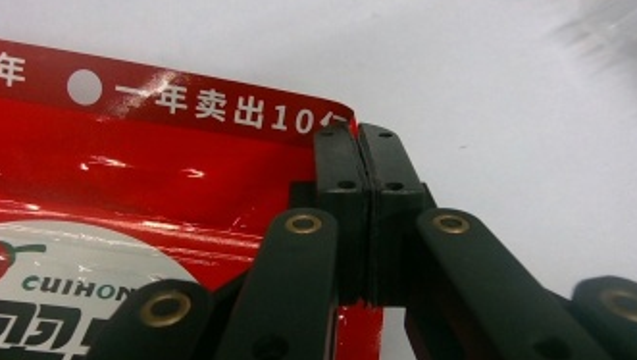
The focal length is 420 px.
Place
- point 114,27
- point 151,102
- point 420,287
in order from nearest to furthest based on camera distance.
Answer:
1. point 420,287
2. point 151,102
3. point 114,27

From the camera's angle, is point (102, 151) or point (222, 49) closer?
point (102, 151)

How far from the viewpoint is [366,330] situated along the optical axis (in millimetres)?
100

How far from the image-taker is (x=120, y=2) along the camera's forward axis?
13.5cm

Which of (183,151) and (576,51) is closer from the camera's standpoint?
(183,151)

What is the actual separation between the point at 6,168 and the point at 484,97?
0.138 metres

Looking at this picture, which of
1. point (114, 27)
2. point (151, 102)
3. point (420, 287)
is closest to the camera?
point (420, 287)

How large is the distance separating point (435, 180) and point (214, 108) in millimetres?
70

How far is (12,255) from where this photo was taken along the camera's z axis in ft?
0.305

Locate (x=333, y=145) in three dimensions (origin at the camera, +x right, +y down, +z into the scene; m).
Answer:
(0.004, -0.008, 0.096)

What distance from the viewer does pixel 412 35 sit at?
143 millimetres

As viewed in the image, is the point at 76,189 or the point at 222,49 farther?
the point at 222,49

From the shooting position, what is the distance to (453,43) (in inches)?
5.67

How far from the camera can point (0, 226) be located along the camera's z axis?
3.77 inches

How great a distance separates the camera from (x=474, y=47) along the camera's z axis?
0.474 ft

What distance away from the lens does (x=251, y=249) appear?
0.340ft

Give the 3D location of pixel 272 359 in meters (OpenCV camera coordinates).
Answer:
(-0.006, 0.022, 0.052)

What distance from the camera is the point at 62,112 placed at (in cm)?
9.6

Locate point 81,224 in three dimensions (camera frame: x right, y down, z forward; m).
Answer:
(-0.056, 0.011, 0.099)

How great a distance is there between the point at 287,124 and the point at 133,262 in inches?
1.90

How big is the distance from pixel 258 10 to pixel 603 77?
12.4cm

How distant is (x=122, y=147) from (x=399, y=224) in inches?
2.63

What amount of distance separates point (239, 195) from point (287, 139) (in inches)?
0.72
